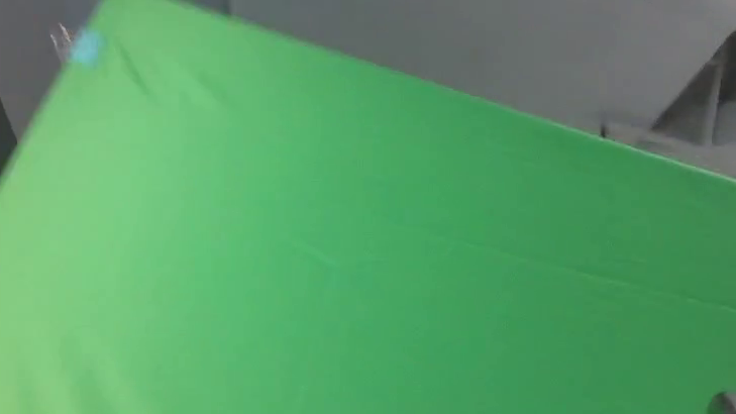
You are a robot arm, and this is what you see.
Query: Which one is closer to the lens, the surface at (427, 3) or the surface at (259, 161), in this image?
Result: the surface at (259, 161)
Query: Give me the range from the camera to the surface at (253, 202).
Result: 34.9 inches
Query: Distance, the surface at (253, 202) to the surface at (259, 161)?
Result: 1.8 inches
